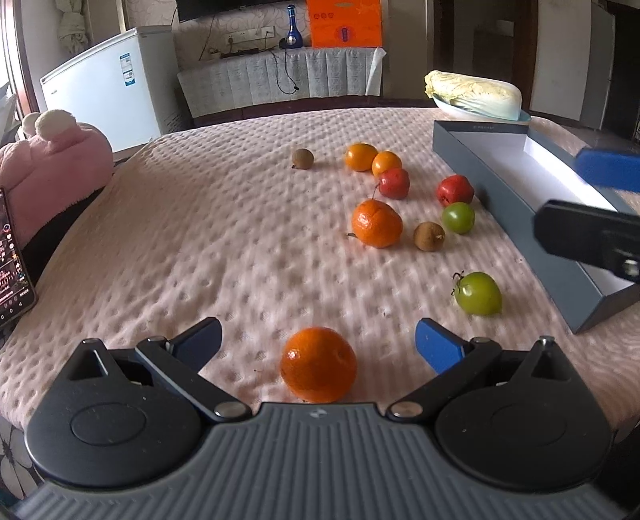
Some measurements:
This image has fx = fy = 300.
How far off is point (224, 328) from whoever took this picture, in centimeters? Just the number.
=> 18.5
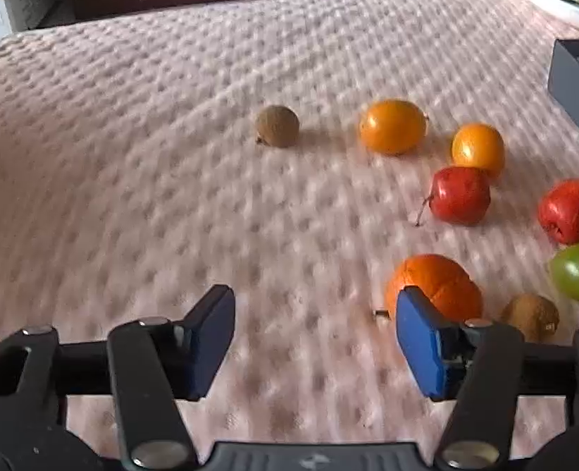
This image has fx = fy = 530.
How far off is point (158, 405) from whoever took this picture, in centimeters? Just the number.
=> 7.6
